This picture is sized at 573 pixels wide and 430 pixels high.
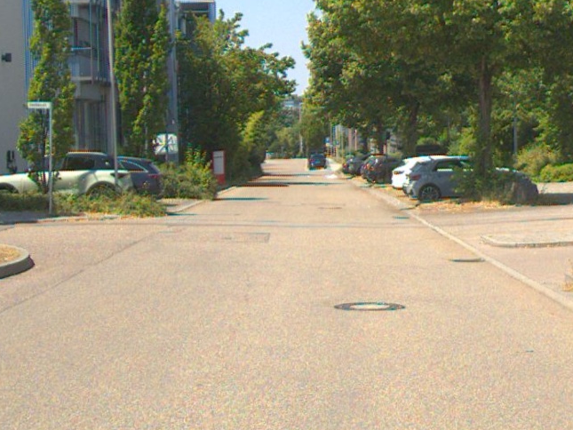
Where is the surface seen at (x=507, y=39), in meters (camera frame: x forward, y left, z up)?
(39.08, -6.10, 4.60)

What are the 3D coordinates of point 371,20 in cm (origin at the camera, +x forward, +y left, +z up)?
(4011, -239, 520)

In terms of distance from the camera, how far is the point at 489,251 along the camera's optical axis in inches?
961

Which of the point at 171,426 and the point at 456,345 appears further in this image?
the point at 456,345

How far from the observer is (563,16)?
1539 inches

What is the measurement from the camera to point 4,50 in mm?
48776

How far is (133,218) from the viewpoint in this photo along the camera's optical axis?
124 ft

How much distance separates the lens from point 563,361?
449 inches

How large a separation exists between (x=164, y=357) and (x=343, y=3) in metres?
30.1

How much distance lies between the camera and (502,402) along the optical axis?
958 centimetres

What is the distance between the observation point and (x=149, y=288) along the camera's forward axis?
18.7m

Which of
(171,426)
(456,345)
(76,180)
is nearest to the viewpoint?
(171,426)

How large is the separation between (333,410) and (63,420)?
1.72 metres

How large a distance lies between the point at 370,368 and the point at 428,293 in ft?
21.2

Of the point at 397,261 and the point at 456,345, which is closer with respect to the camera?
the point at 456,345

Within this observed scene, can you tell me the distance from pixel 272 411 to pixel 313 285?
31.0 feet

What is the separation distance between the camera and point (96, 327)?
14.6 metres

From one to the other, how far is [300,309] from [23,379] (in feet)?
16.9

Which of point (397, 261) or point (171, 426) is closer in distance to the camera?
point (171, 426)

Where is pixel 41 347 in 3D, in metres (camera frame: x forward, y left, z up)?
(12.94, 2.16, -1.12)

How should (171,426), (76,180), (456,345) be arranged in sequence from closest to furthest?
(171,426) → (456,345) → (76,180)

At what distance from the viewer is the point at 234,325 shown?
14.5m

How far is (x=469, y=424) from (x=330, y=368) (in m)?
2.59
